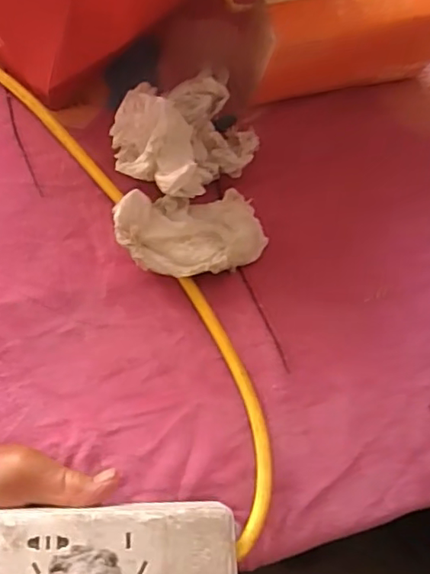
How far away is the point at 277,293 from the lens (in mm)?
447

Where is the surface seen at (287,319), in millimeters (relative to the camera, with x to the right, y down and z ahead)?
(50, 26, 439)

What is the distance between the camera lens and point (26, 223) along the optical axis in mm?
423

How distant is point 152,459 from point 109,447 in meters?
0.031

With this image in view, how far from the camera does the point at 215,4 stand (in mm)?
503

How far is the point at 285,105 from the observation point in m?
0.513

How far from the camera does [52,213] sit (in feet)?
1.415

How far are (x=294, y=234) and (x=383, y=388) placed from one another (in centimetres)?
13.4

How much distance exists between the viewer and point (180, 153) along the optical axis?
1.388 feet

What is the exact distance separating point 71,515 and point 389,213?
0.342 metres

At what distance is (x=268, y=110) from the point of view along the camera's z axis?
50.9cm

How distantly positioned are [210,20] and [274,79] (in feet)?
0.297

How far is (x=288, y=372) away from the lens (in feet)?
1.386

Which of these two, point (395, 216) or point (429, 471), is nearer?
point (429, 471)

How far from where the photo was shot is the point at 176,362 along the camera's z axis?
0.413m

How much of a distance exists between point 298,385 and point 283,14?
0.266 m

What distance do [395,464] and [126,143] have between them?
0.299m

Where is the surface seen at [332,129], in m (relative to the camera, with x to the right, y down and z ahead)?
(0.093, -0.130, 0.512)

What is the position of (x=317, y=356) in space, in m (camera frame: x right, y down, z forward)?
(0.071, 0.053, 0.432)
